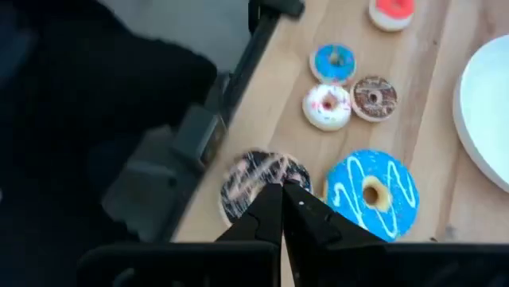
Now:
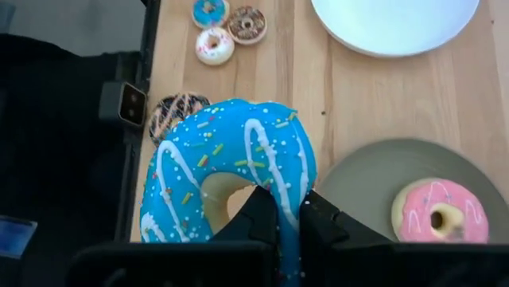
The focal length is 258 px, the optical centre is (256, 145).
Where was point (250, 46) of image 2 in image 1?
[367, 122]
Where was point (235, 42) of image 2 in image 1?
[353, 112]
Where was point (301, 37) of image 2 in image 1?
[427, 136]
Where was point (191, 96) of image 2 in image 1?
[291, 163]
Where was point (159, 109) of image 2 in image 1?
[245, 163]
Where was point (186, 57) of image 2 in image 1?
[286, 105]
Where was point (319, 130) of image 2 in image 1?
hidden
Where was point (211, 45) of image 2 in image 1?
[324, 105]
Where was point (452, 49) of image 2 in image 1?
out of view
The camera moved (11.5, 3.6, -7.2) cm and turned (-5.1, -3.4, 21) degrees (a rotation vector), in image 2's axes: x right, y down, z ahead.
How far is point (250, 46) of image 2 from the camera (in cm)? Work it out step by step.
In image 1: (367, 122)
Lens distortion: small
Corrected for the turn = (367, 122) rotated by (5.1, 3.4, -21) degrees = (367, 55)
Parallax in x = 367 - 250 = 117 px
Pixels from centre = 367 - 256 = 111 px
Depth = (focal length * move right - pixels from centre * move ahead) / parallax = (258 * 11.5 - 111 * (-7.2)) / 117 = (2967 - (-799.2)) / 117 = 3766.2 / 117 = 32.2 cm
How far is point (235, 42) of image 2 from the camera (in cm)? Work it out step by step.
In image 1: (353, 112)
Lens distortion: small
Corrected for the turn = (353, 112) rotated by (5.1, 3.4, -21) degrees = (349, 51)
Parallax in x = 349 - 235 = 114 px
Pixels from centre = 349 - 256 = 93 px
Depth = (focal length * move right - pixels from centre * move ahead) / parallax = (258 * 11.5 - 93 * (-7.2)) / 114 = (2967 - (-669.6)) / 114 = 3636.6 / 114 = 31.9 cm
